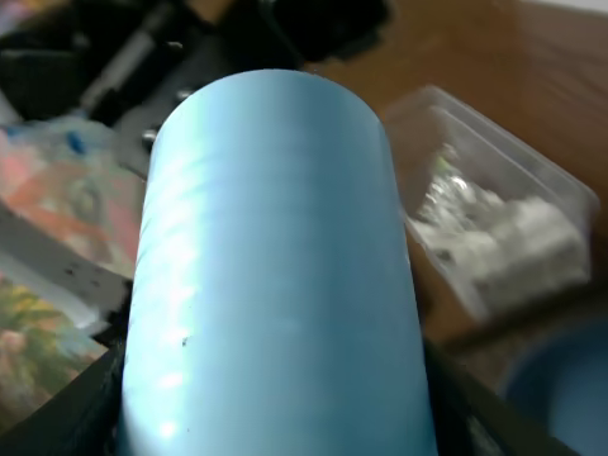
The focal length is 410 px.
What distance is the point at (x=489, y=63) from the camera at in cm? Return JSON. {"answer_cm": 74.3}
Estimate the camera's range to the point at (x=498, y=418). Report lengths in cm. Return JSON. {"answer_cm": 6.4}
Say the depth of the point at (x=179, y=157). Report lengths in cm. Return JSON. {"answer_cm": 9.2}
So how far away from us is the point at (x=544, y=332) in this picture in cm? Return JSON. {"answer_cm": 38.1}
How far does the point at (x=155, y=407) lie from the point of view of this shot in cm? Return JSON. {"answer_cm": 6.8}
